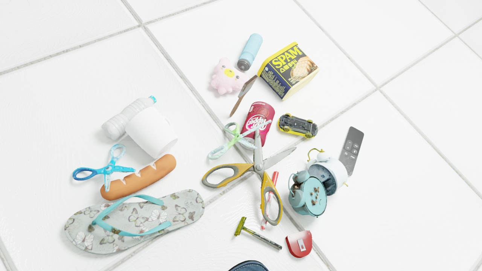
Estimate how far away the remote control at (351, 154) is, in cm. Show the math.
Edge pixels: (361, 131), (347, 175)
True size parallel to the image plane ≈ 12.0 cm
Size in pixels = √((361 − 347)² + (175 − 131)²) = 46 px
Focal length ≈ 350 px
Distance from the camera = focal length × true size / size in pixels = 350 × 12.0 / 46 = 91.3 cm
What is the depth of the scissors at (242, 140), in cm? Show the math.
Edge pixels: (208, 158), (271, 120)
True size parallel to the image plane ≈ 16.5 cm
Size in pixels = √((271 − 208)² + (158 − 120)²) = 74 px
Distance from the camera = focal length × true size / size in pixels = 350 × 16.5 / 74 = 78.0 cm
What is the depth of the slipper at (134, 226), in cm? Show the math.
Edge pixels: (67, 237), (203, 200)
True size parallel to the image plane ≈ 27.5 cm
Size in pixels = √((203 − 67)² + (237 − 200)²) = 141 px
Distance from the camera = focal length × true size / size in pixels = 350 × 27.5 / 141 = 68.3 cm
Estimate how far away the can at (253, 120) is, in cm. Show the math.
Edge pixels: (265, 102), (251, 143)
True size parallel to the image plane ≈ 10.3 cm
Size in pixels = √((265 − 251)² + (143 − 102)²) = 43 px
Distance from the camera = focal length × true size / size in pixels = 350 × 10.3 / 43 = 83.8 cm
